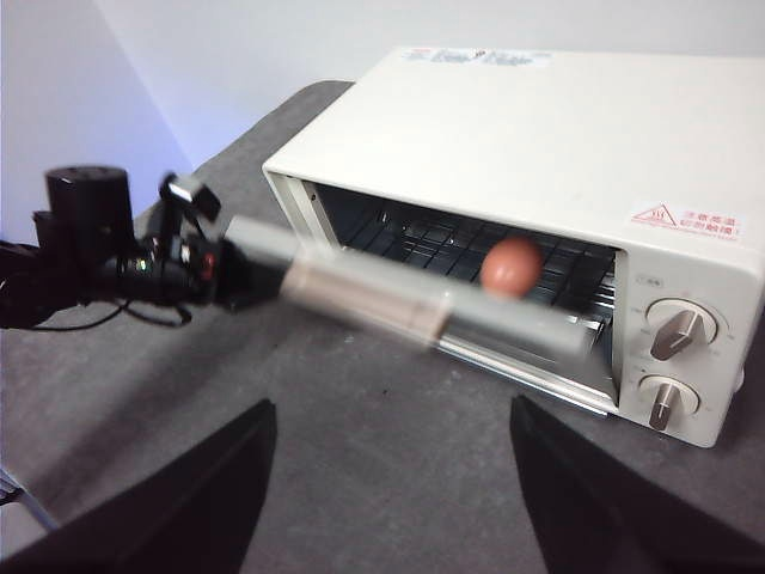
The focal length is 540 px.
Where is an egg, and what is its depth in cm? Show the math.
Location: (510, 268)
Edges: (486, 254), (536, 279)
Apparent size = √((536 − 486)² + (279 − 254)²) = 56 px
True size ≈ 4.5 cm
Distance = focal length × true size / apparent size = 540 × 4.5 / 56 = 43.4 cm
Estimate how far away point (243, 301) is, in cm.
49.6
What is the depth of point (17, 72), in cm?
124.7
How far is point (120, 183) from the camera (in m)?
0.42
